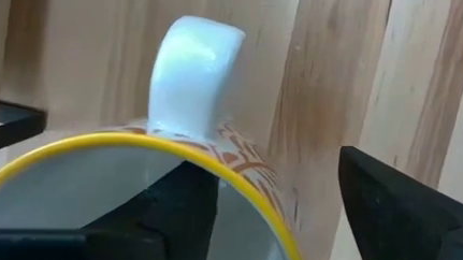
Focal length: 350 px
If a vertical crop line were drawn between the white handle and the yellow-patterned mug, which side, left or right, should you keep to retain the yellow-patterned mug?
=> left
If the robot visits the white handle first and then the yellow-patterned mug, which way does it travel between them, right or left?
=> left
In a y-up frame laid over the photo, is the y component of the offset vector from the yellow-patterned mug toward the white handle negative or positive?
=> positive
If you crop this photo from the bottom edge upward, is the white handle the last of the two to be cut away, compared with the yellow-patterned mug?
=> yes
